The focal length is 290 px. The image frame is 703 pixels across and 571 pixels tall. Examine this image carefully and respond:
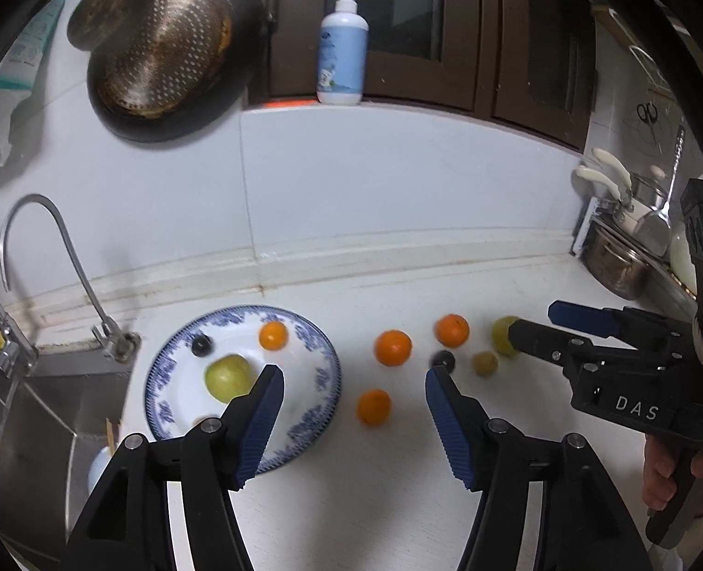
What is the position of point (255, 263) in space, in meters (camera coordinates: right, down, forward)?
(-0.136, -0.032, 0.385)

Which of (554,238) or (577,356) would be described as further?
(554,238)

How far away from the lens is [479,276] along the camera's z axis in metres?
0.458

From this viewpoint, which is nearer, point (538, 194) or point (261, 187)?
point (261, 187)

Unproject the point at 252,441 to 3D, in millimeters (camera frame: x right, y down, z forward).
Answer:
(-31, 48, 74)

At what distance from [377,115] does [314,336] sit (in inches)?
11.26

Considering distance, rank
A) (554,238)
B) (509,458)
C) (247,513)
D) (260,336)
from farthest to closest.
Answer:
(554,238) > (260,336) > (247,513) > (509,458)

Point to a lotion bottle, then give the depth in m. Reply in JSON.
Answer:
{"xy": [342, 54], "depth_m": 0.261}

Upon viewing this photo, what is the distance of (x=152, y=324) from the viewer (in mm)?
337

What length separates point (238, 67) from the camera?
217 millimetres

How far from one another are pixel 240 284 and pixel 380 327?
21.0 centimetres

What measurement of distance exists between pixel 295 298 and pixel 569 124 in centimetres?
71.7

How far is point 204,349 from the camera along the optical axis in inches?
11.39

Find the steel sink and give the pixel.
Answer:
[44,414]

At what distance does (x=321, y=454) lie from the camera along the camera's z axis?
0.219 meters

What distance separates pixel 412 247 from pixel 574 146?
0.545 metres

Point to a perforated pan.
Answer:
[168,63]

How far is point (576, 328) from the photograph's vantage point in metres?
0.152

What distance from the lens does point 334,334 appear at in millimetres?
341

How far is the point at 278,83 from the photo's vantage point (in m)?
0.313
